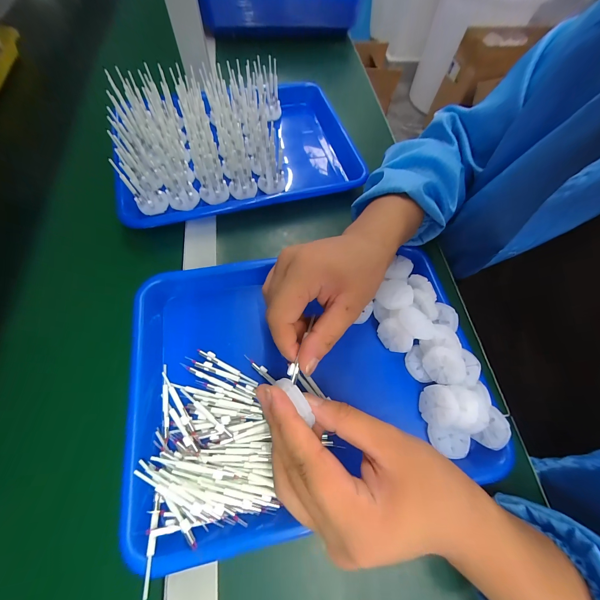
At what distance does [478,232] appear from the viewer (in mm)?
293

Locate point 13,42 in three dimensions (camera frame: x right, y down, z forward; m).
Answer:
(-0.497, -0.447, 0.443)

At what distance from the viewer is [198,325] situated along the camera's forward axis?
27.4 centimetres

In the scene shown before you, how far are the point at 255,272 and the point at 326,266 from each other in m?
0.12

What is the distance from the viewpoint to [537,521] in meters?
0.20

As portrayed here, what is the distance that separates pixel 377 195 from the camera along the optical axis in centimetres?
27.4

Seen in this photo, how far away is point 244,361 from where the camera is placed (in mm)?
265

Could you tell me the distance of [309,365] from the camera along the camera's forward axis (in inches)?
7.23

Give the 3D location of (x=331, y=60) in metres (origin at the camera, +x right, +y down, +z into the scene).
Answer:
(0.074, -0.562, 0.599)

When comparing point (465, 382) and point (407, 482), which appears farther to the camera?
point (465, 382)

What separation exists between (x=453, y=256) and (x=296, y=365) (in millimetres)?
271

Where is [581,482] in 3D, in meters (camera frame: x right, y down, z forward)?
(0.242, 0.157, 0.219)

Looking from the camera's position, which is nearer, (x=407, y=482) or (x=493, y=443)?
(x=407, y=482)

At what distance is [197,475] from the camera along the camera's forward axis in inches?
8.25

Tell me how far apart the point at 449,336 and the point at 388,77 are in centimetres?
126.5

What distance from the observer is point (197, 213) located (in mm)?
320

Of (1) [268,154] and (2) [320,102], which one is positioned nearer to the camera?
(1) [268,154]

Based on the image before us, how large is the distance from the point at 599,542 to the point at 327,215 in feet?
1.26

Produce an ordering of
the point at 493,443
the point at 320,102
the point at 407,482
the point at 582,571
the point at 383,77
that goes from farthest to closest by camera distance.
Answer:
the point at 383,77, the point at 320,102, the point at 493,443, the point at 582,571, the point at 407,482

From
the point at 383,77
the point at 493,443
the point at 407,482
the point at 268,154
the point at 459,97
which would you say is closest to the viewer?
the point at 407,482

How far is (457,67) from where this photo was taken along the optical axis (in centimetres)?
132.5

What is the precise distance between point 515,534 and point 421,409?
0.11m

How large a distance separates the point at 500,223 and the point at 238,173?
12.28 inches
